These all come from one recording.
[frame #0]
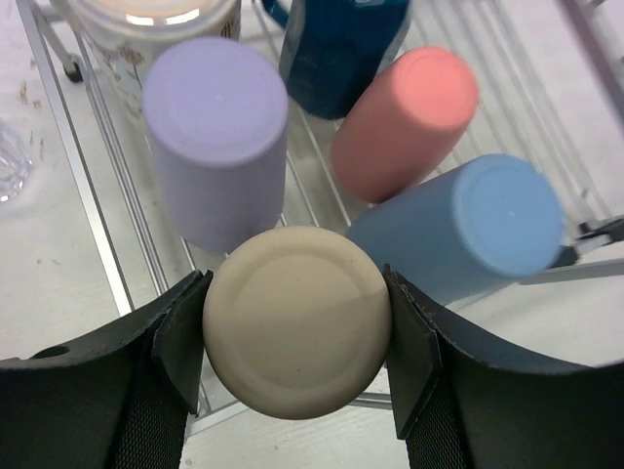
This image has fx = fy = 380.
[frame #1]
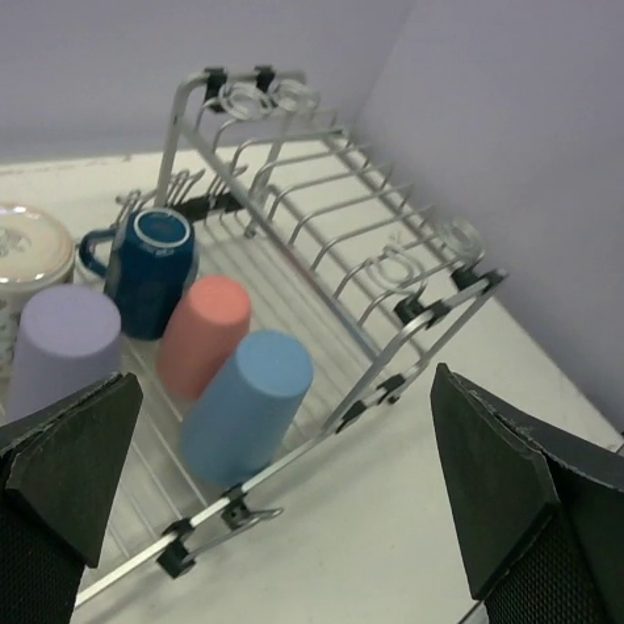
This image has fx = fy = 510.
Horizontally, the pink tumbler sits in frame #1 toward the left.
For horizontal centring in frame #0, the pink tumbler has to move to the left.
